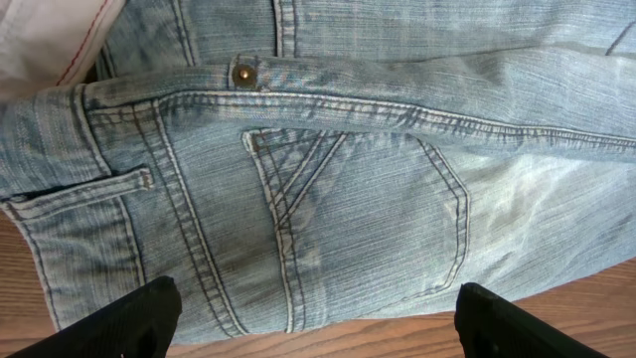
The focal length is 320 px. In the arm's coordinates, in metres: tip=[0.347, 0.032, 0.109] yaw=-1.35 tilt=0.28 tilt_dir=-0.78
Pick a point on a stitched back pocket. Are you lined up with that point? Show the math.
Stitched back pocket: pixel (359, 219)
Spot straight below the gripper: (280, 196)
Error right in the image ≈ 0.044 m
Error up in the image ≈ -0.016 m
Image right, in the arm's axes = (cos(yaw), sin(yaw)) = (cos(-1.35), sin(-1.35)) = (0.219, -0.976)
Image up, in the arm's axes = (-sin(yaw), cos(yaw)) = (0.976, 0.219)
Move = error right × image right + error up × image up = 0.044 × (0.219, -0.976) + (-0.016) × (0.976, 0.219) = (-0.006, -0.046) m
Target = tip + move = (0.347, 0.032) + (-0.006, -0.046) = (0.341, -0.014) m
Length of the move = √((-0.006)² + (-0.046)²) = 0.046 m
Lined up (within 0.02 m)? 0.046 ≥ 0.02, so no
